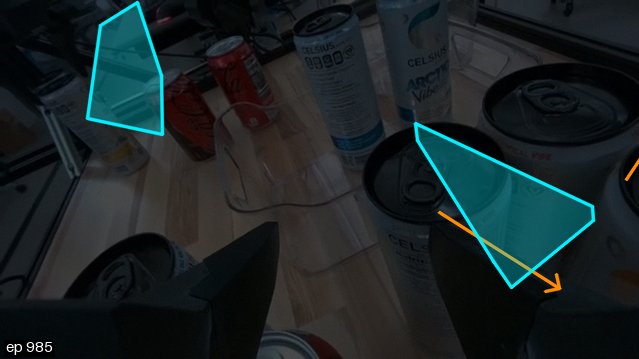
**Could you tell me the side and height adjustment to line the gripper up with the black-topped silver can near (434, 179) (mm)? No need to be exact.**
32 millimeters to the right, 13 millimeters up

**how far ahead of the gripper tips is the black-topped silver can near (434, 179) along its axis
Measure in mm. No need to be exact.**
21 millimeters

